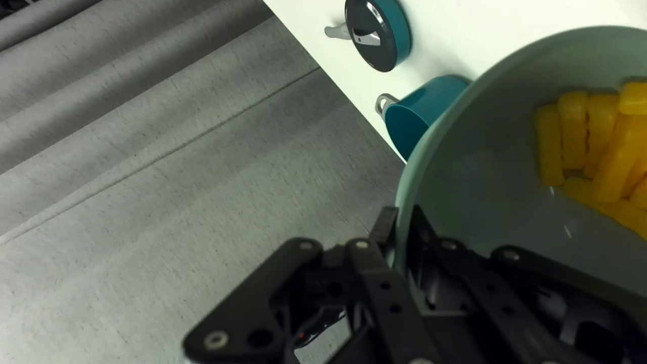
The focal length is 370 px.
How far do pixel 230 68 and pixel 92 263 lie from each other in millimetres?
610

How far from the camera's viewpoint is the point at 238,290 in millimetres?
103

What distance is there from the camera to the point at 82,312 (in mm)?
879

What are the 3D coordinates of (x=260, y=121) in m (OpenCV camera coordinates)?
(-0.178, -0.168, 1.013)

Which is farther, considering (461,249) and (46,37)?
(46,37)

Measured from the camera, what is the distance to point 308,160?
3.295 feet

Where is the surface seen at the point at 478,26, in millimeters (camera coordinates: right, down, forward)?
(157, -161, 382)

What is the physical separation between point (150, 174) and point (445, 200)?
926 millimetres

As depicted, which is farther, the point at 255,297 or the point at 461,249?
the point at 461,249

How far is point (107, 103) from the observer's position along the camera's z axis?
103.5 centimetres

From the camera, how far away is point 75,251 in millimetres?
903

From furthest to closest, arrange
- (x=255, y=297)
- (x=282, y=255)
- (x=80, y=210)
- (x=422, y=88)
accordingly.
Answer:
(x=80, y=210)
(x=422, y=88)
(x=282, y=255)
(x=255, y=297)

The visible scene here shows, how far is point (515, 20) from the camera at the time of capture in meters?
0.34

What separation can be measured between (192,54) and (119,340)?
79.7 cm

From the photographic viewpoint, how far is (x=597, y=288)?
102 mm

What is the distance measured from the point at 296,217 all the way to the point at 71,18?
33.52 inches

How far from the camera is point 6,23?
3.378 ft

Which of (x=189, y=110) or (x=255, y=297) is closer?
(x=255, y=297)

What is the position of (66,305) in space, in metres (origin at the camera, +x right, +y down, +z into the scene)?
(-0.612, 0.291, 0.879)

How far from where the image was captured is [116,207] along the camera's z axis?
0.93 metres

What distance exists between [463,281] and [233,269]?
88.9 centimetres

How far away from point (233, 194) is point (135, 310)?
1.174 ft

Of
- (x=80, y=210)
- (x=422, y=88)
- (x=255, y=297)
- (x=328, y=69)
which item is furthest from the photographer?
(x=80, y=210)
